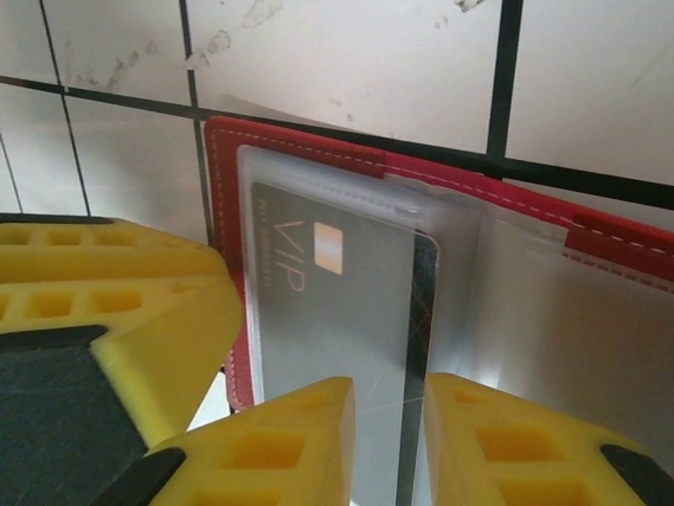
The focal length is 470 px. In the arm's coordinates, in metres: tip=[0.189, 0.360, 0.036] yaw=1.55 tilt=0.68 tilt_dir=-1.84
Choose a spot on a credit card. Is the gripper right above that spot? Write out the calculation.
Credit card: at (344, 305)
Going straight down, the gripper lands at: (420, 372)
Error right in the picture ≈ -0.021 m
Error up in the picture ≈ 0.011 m
Picture right, in the arm's axes = (cos(yaw), sin(yaw)) = (cos(1.55), sin(1.55)) = (0.021, 1.000)
Picture up, in the arm's axes = (-sin(yaw), cos(yaw)) = (-1.000, 0.021)
Move = error right × picture right + error up × picture up = -0.021 × (0.021, 1.000) + 0.011 × (-1.000, 0.021) = (-0.011, -0.021) m
Target = tip + move = (0.189, 0.360) + (-0.011, -0.021) = (0.178, 0.339) m
Length of the move = √((-0.011)² + (-0.021)²) = 0.024 m
Lined up (within 0.02 m)? 0.024 ≥ 0.02, so no
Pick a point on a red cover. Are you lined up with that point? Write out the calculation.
Red cover: at (663, 251)
Going straight down, the gripper lands at: (420, 372)
Error right in the picture ≈ 0.040 m
Error up in the picture ≈ 0.034 m
Picture right, in the arm's axes = (cos(yaw), sin(yaw)) = (cos(1.55), sin(1.55)) = (0.021, 1.000)
Picture up, in the arm's axes = (-sin(yaw), cos(yaw)) = (-1.000, 0.021)
Move = error right × picture right + error up × picture up = 0.040 × (0.021, 1.000) + 0.034 × (-1.000, 0.021) = (-0.033, 0.041) m
Target = tip + move = (0.189, 0.360) + (-0.033, 0.041) = (0.156, 0.401) m
Length of the move = √((-0.033)² + 0.041²) = 0.053 m
Lined up (within 0.02 m)? 0.053 ≥ 0.02, so no
